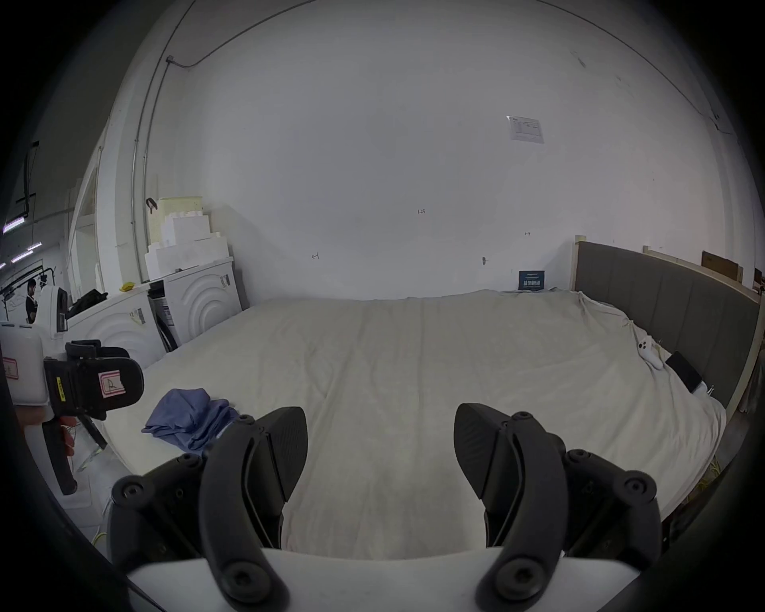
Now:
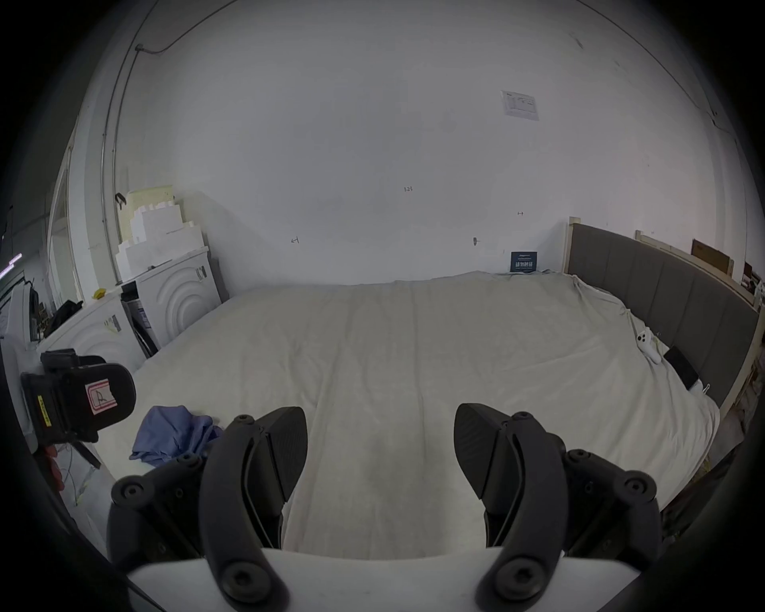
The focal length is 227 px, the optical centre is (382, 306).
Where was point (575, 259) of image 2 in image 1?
[581, 276]
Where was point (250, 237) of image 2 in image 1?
[273, 251]
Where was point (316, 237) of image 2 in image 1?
[335, 254]
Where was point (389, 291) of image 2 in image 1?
[401, 305]
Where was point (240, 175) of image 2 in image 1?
[266, 193]
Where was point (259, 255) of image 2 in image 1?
[281, 268]
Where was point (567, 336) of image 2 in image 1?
[566, 345]
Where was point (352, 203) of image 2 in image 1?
[369, 223]
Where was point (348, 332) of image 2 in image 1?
[360, 338]
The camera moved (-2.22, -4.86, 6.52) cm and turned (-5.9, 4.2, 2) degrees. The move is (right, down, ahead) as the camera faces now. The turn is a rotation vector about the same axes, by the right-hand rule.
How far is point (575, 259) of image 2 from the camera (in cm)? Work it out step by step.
Same point in image 1: (581, 276)
Lens distortion: too large to triangulate
Depth by eye: about 92.3 cm
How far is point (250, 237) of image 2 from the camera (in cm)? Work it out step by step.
Same point in image 1: (273, 251)
Lens distortion: too large to triangulate
Depth by eye: about 119.6 cm
